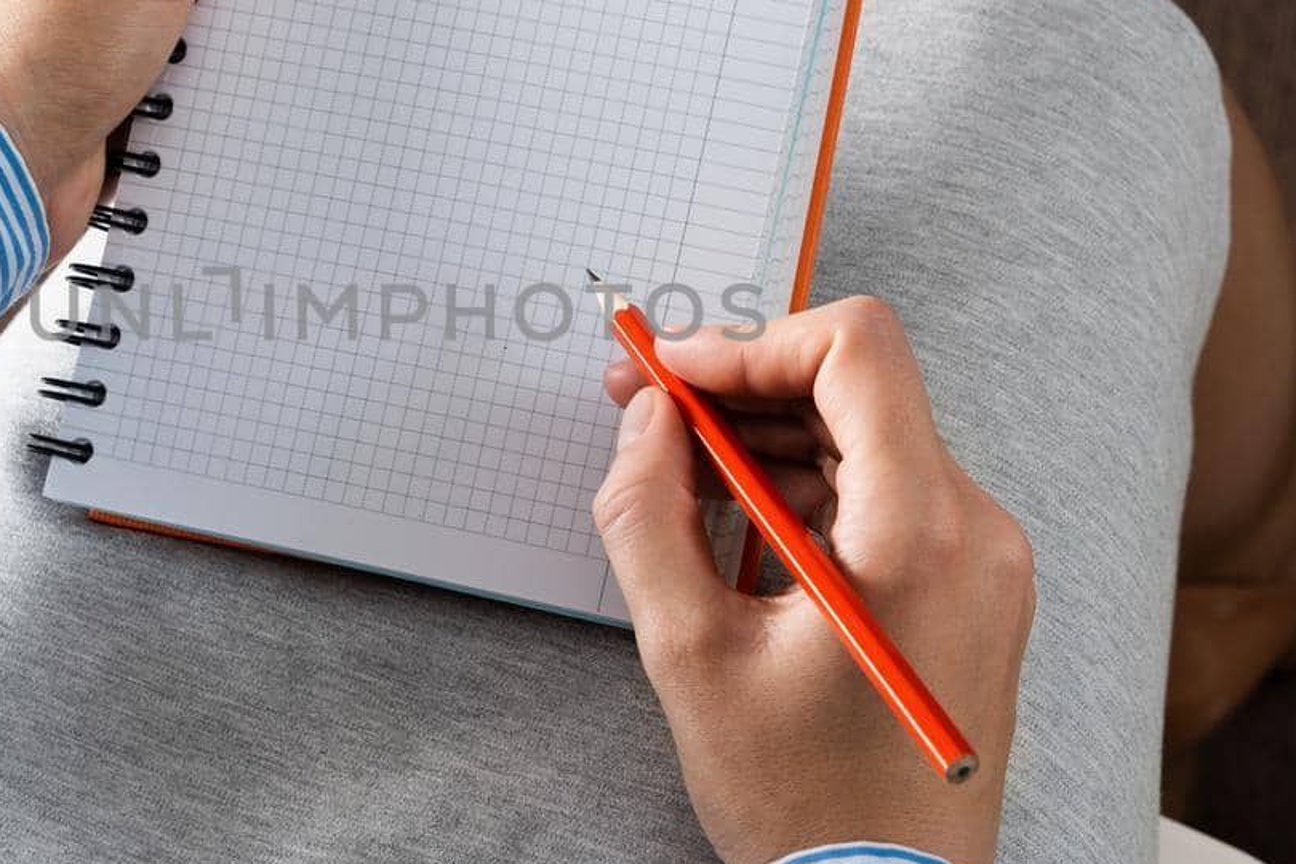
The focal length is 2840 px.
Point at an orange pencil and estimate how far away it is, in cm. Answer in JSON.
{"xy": [797, 551], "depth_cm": 57.1}
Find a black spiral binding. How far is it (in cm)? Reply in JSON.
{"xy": [160, 103], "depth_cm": 66.2}
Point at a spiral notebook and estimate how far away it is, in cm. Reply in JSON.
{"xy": [476, 93], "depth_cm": 65.2}
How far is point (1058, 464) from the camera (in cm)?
65.5
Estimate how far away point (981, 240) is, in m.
0.673
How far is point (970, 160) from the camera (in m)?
0.681
